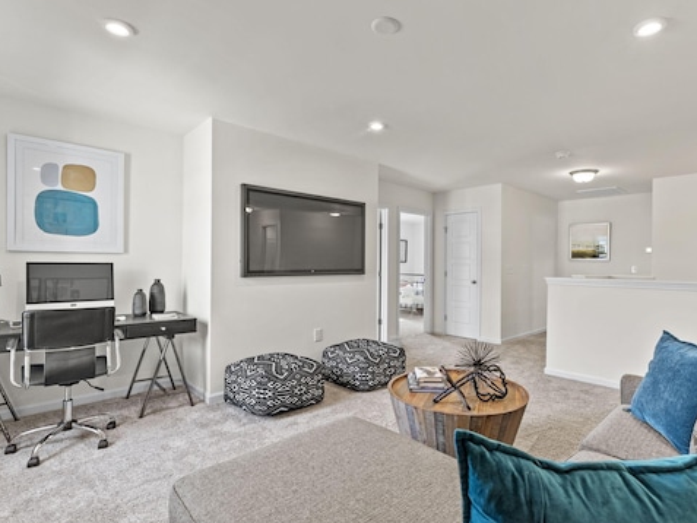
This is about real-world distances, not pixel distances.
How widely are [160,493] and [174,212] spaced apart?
2594 millimetres

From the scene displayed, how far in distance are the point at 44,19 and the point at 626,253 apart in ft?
24.9

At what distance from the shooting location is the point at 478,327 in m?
6.09

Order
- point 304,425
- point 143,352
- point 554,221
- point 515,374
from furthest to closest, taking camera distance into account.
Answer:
point 554,221
point 515,374
point 143,352
point 304,425

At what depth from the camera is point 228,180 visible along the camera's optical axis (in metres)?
3.68

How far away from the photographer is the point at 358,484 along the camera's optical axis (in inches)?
49.6

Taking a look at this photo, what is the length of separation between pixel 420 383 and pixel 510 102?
221 centimetres

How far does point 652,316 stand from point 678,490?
12.1 ft

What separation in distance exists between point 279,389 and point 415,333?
151 inches

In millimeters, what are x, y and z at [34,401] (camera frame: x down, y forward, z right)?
(1097, 3377, -2434)

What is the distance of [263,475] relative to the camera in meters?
1.34

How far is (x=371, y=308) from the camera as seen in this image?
477 cm

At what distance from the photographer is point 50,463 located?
2498mm

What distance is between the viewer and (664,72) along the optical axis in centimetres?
244

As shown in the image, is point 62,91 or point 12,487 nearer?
point 12,487

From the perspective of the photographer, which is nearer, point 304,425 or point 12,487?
point 12,487

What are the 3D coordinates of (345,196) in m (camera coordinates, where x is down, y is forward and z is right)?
(-0.71, 4.52, -0.01)

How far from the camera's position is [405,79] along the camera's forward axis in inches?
108

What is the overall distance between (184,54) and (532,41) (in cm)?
202

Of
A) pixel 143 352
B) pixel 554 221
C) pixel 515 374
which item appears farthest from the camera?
pixel 554 221

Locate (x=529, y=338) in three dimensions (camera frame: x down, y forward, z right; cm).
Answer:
(123, 623, 292)

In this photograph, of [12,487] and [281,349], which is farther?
[281,349]

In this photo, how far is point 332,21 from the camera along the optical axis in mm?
2139
